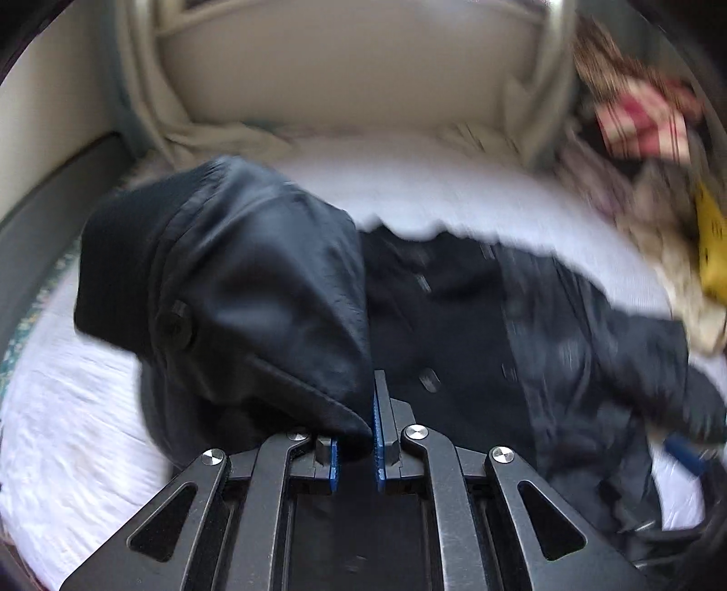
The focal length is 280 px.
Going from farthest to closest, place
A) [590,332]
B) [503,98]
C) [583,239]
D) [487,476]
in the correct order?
[503,98], [583,239], [590,332], [487,476]

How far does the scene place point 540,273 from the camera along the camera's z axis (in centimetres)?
29.7

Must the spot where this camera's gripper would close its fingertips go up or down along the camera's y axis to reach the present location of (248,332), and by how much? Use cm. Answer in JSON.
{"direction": "up", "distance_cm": 2.8}

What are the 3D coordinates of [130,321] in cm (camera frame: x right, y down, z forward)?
(-9.3, 0.5, 8.8)

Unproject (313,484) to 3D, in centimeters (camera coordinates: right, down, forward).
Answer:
(-1.1, 4.7, 6.4)

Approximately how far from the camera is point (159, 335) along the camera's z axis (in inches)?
3.17

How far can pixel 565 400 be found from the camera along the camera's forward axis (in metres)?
0.212

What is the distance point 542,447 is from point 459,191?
489 mm

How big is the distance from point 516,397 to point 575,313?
141 mm

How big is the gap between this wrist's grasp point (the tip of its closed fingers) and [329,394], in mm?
51

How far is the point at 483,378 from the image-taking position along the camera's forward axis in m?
0.248

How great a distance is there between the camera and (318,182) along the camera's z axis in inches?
21.21

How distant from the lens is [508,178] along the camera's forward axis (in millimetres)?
565

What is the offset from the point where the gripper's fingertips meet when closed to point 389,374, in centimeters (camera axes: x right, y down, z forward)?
(3.2, 2.6, 12.4)

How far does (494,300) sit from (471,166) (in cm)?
47.9

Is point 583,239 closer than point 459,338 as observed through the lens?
No

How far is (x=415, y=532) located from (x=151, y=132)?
103.8 centimetres

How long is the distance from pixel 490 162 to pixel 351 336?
0.767 m

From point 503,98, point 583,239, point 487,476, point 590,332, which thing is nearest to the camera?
point 487,476

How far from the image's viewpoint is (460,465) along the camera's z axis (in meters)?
0.061

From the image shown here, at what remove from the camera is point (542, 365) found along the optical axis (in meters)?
0.242

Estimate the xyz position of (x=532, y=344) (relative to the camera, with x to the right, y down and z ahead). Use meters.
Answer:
(0.195, 0.039, 0.261)

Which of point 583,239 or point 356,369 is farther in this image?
point 583,239

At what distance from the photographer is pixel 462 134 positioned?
67.6 cm

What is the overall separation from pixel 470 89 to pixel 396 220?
2.019 ft

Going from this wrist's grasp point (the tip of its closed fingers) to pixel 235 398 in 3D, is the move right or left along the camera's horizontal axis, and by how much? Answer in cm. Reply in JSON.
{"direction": "left", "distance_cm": 3.9}

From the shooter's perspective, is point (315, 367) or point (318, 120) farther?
point (318, 120)
